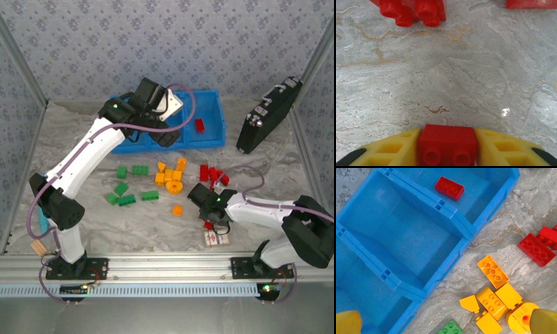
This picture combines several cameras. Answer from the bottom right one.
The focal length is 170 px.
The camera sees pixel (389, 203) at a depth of 416 millimetres.
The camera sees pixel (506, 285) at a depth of 318 millimetres.
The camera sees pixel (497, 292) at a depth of 319 millimetres.
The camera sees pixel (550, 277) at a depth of 334 millimetres.
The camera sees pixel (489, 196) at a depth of 393 millimetres.
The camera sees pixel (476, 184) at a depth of 406 millimetres.
